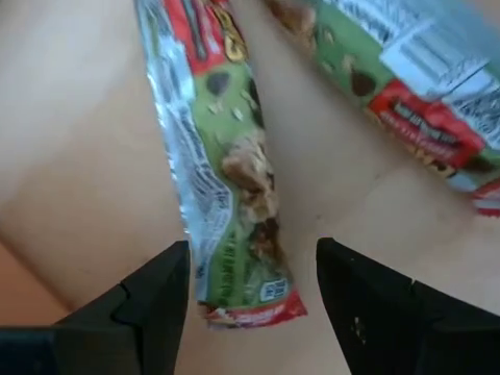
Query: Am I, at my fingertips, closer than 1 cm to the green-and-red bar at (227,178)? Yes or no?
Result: No.
